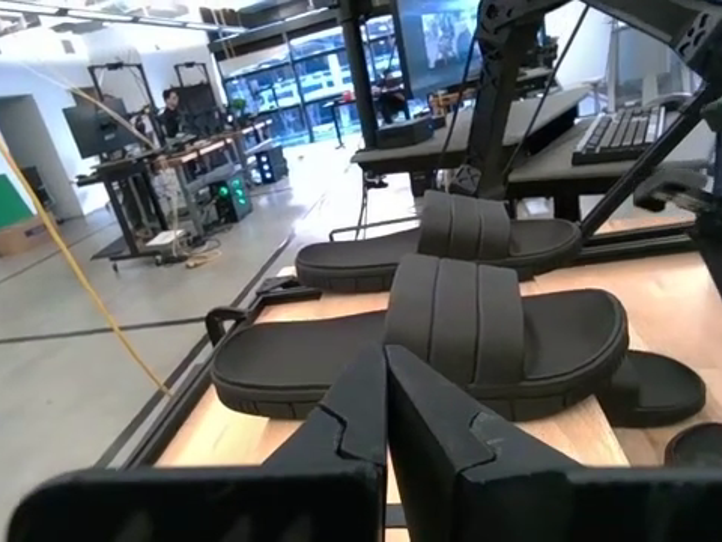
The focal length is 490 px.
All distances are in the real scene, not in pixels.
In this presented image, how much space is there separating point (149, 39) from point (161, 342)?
3.692 meters

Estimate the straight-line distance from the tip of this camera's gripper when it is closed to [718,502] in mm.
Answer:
76

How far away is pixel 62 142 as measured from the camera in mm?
4945

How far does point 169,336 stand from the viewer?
8.288 ft

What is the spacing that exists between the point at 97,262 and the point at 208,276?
1543 mm

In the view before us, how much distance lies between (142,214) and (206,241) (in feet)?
1.776

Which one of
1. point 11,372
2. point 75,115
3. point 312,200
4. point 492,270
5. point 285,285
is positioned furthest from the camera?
point 312,200

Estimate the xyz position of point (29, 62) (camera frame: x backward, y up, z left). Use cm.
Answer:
(-454.5, 202.8, 323.0)

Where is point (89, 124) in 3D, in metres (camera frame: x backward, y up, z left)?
(-3.486, 1.085, 2.011)

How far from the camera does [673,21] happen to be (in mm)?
483

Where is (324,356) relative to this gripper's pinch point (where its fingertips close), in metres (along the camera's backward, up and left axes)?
(-0.202, -0.034, 0.029)

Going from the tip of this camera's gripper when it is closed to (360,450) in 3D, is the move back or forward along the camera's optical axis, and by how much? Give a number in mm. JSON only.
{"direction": "back", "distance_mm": 49}

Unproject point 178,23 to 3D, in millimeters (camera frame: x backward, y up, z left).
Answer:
(-4624, 2399, 1777)

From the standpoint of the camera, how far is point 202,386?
2.035 ft

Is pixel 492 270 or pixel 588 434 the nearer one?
pixel 588 434

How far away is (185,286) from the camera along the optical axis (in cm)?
313.4

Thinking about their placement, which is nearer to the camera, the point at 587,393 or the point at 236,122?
the point at 587,393

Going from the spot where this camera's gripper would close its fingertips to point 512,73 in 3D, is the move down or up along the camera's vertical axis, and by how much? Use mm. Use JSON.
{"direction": "up", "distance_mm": 275}

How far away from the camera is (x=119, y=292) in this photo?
3.308 metres

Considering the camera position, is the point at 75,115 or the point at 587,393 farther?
the point at 75,115

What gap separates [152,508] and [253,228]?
163.62 inches

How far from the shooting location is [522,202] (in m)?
1.062

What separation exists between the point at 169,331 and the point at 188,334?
147mm

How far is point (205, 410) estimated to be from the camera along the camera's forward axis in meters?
0.584

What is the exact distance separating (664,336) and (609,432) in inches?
14.08

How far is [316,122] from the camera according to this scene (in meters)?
5.060

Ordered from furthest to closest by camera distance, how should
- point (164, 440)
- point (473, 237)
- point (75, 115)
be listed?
point (75, 115) → point (164, 440) → point (473, 237)
